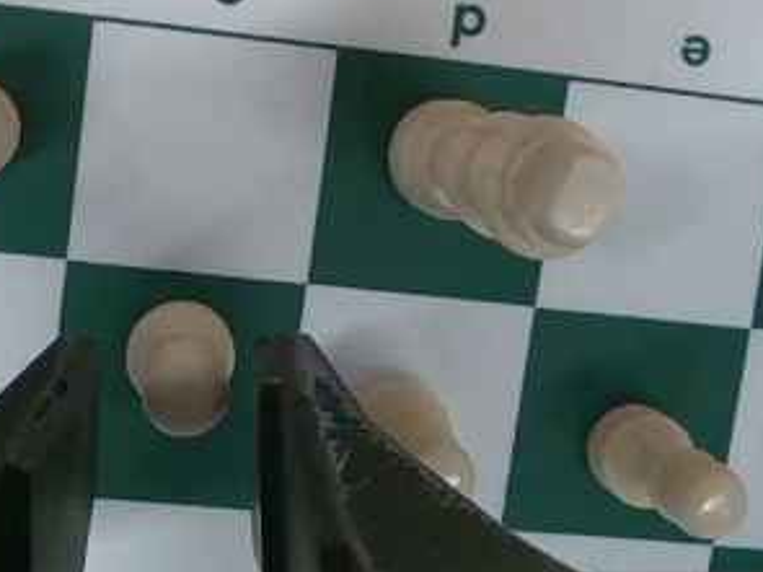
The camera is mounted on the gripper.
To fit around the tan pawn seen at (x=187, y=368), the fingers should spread 1.7 centimetres.
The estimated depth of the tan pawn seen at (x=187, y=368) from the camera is 16.1 centimetres.
